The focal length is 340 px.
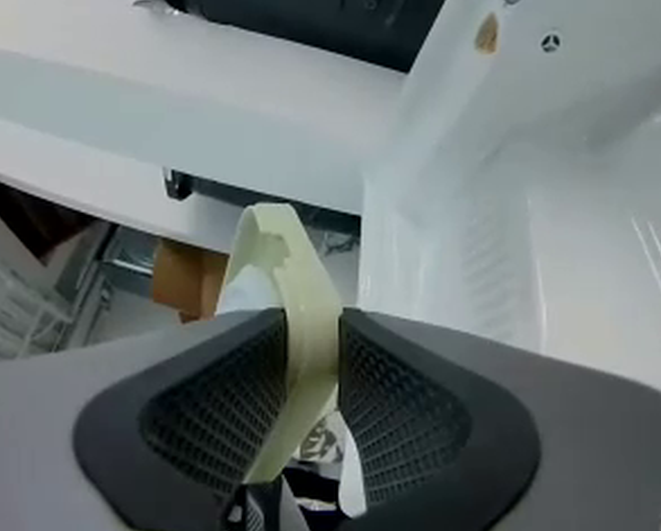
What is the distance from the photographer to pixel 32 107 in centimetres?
48.4

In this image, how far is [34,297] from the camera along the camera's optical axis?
254.7 centimetres

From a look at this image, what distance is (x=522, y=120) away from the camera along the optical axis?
28.2cm

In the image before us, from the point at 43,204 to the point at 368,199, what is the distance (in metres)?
2.839

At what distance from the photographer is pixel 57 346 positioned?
126.95 inches

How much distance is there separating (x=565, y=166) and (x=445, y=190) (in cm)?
14.4

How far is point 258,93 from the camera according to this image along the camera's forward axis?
0.483m

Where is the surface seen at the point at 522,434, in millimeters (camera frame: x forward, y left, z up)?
(60, -34, -33)

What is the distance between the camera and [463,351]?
0.302 feet

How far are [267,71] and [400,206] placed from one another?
12.96 inches

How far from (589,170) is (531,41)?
0.131 metres

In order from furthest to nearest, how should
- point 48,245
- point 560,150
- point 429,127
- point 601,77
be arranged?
point 48,245 > point 429,127 > point 560,150 > point 601,77

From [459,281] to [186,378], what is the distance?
1.045 feet

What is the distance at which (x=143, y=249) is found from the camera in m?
2.179

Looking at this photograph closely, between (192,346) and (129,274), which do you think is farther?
(129,274)

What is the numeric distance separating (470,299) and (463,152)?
5.96 inches

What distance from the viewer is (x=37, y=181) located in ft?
4.112

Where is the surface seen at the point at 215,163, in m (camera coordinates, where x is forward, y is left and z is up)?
(0.581, 0.210, 0.175)

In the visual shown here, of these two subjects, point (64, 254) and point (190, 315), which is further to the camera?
point (64, 254)

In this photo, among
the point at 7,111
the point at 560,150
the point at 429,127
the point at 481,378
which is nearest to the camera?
the point at 481,378

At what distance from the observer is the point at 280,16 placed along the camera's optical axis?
565 millimetres

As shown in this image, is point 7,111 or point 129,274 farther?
point 129,274

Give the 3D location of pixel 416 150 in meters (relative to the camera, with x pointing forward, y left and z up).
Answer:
(0.392, -0.106, 0.135)
